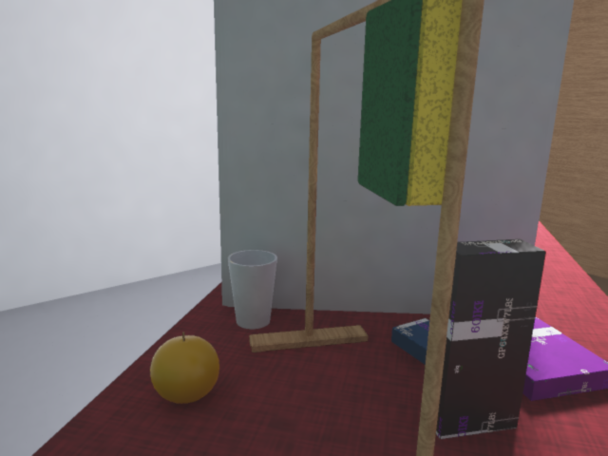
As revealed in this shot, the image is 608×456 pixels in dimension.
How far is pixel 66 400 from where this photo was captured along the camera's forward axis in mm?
1970

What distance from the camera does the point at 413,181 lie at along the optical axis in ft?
0.866

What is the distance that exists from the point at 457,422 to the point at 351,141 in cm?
38.8

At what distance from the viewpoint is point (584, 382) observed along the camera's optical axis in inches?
21.74

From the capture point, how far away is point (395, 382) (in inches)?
22.43

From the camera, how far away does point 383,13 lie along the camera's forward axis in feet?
0.902

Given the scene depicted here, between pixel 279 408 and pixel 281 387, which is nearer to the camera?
pixel 279 408

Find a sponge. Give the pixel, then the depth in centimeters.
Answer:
(408, 99), 25.0 centimeters

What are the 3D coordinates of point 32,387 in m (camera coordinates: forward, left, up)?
(2.053, 1.164, -0.683)

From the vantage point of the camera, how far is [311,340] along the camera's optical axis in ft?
2.102

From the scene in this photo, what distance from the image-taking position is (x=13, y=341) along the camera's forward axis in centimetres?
241.7

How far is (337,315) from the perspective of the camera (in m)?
0.737

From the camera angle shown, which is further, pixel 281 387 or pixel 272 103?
pixel 272 103

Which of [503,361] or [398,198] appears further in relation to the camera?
[503,361]

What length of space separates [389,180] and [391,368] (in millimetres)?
387

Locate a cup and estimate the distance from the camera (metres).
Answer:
(253, 286), 0.665 metres

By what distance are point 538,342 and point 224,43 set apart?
1.884 feet

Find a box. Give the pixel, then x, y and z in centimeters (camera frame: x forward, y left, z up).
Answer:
[488, 335], at (45.4, -17.5, -10.2)

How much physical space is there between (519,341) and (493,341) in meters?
0.028

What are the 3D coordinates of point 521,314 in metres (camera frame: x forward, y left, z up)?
(0.455, -0.207, -0.083)
